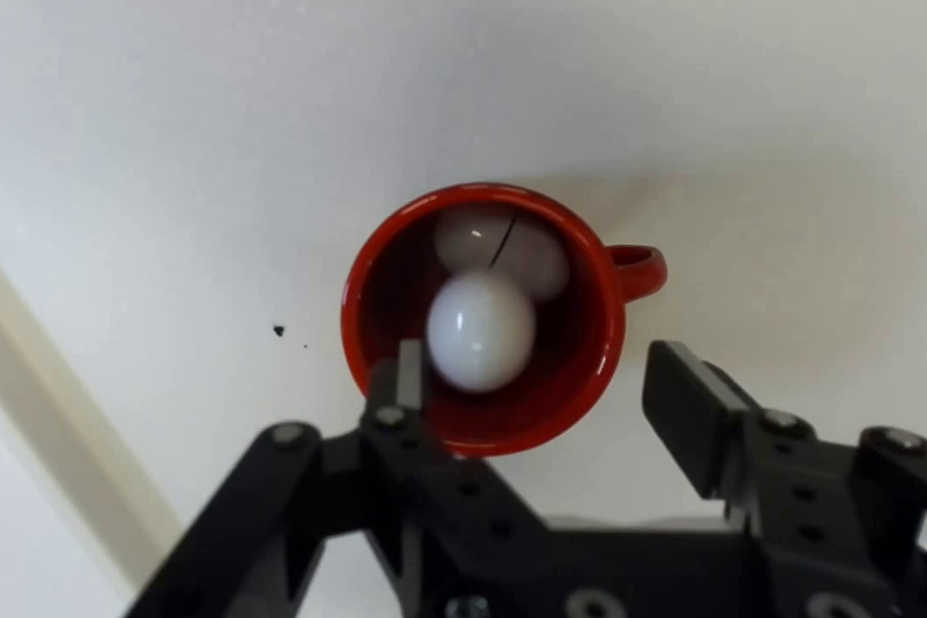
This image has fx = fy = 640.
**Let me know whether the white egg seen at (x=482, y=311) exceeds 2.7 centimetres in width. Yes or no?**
Yes.

